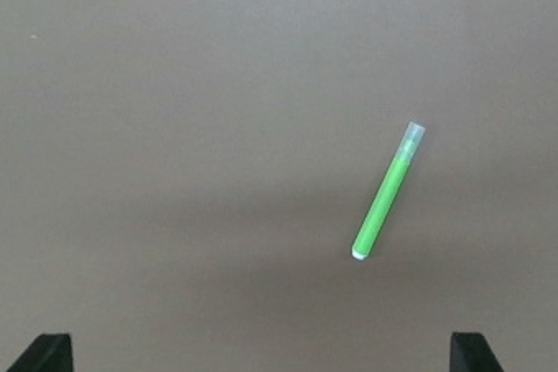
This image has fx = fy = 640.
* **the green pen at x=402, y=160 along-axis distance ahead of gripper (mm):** 403
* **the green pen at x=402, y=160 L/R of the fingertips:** right
